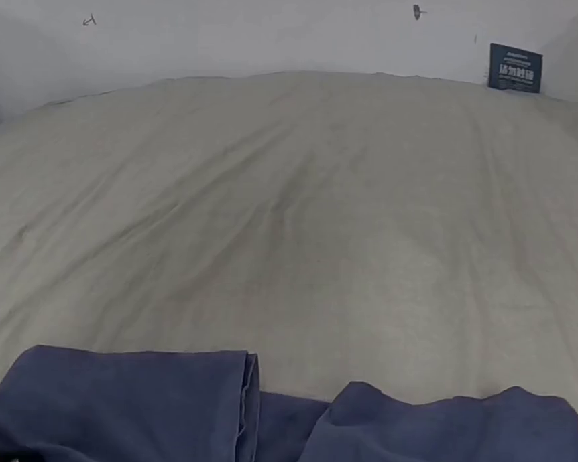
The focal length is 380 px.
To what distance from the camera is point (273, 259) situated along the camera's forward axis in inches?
14.12

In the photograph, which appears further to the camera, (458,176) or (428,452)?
(458,176)

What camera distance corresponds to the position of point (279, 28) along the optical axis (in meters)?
1.046

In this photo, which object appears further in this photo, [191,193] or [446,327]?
[191,193]

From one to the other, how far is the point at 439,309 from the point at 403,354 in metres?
0.059

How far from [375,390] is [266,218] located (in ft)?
0.744

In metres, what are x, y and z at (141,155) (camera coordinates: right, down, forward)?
(-0.231, -0.133, 0.590)

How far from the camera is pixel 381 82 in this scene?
2.958ft

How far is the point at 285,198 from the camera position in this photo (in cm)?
44.4

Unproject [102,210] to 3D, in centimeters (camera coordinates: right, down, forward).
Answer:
(-23.7, -3.5, 45.5)

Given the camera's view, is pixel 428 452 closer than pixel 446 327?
Yes

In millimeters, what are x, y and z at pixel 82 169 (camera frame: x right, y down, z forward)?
(-337, -119, 581)

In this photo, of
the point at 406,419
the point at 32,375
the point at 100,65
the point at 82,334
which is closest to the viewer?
the point at 406,419

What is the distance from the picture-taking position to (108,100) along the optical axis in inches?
38.73

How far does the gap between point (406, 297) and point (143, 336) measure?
8.85 inches

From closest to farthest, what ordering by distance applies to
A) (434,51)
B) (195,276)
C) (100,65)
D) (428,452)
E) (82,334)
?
(428,452) < (82,334) < (195,276) < (434,51) < (100,65)

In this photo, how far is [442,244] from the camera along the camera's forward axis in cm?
37.1

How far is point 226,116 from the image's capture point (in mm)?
704

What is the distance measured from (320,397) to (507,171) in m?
0.441

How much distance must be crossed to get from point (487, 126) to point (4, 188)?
893mm

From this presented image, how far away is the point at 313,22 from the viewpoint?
1028 mm

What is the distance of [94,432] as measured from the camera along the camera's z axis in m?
0.203

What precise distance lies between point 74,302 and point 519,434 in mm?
379
